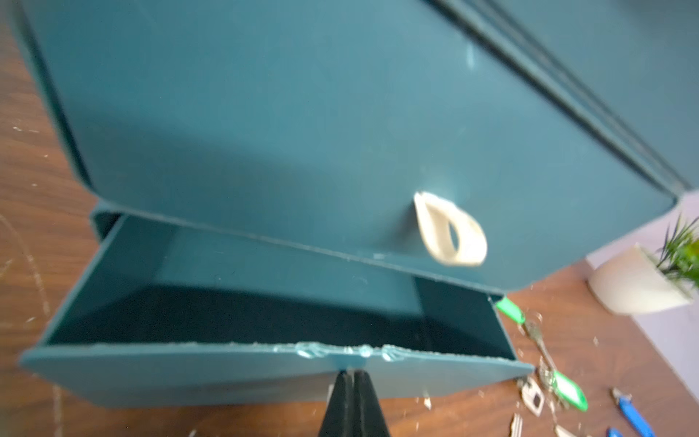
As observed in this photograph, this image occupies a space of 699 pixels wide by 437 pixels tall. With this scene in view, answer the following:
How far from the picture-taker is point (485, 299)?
0.507 feet

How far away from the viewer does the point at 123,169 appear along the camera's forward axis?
60 millimetres

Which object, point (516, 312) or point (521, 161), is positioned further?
point (516, 312)

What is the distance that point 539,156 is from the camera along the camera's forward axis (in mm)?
68

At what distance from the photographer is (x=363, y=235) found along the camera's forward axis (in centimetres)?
8.6

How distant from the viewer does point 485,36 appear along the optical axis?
0.047 meters

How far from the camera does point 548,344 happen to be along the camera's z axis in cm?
27.3

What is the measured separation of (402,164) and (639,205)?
9.0 cm

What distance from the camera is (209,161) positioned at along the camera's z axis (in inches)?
2.37

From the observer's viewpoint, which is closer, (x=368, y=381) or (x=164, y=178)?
(x=164, y=178)

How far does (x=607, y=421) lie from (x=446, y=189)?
0.345 meters

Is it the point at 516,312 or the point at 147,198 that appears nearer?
the point at 147,198

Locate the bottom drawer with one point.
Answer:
(226, 374)

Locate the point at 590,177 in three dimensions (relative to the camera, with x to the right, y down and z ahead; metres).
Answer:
(0.073, -0.017, 0.074)

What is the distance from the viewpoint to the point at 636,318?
17.72 inches

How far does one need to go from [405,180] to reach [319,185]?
2.4 cm

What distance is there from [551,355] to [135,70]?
37.0cm

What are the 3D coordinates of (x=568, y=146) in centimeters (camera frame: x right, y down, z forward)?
(5.9, -2.3, 6.6)
